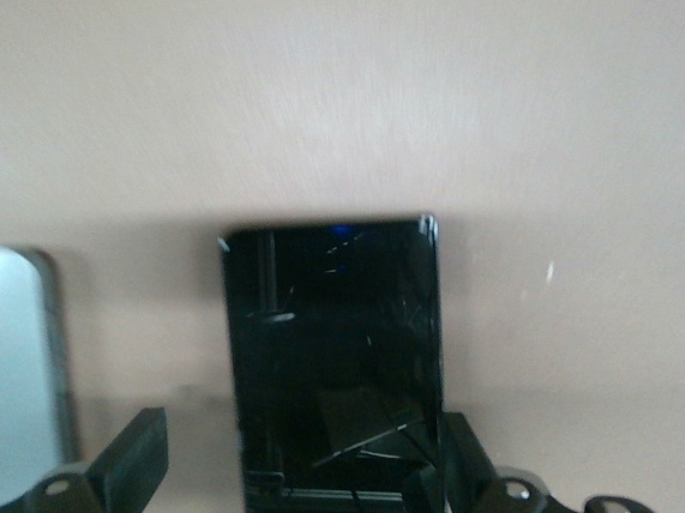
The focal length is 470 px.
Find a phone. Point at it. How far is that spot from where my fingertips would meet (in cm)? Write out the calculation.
Where the fingertips would meet: pixel (308, 422), depth ≈ 16.4 cm
Phone: pixel (334, 302), depth ≈ 15.7 cm
Ahead = object depth − fingertip depth = 15.7 − 16.4 = -0.7 cm
Right of the fingertips ≈ 0.9 cm
Down from the fingertips ≈ -4.3 cm
Total distance = √(ahead² + right² + down²) = √((-0.7)² + 0.9² + (-4.3)²) = 4.4 cm
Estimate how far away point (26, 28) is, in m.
0.159
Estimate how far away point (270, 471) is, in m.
0.164
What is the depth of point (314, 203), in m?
0.163
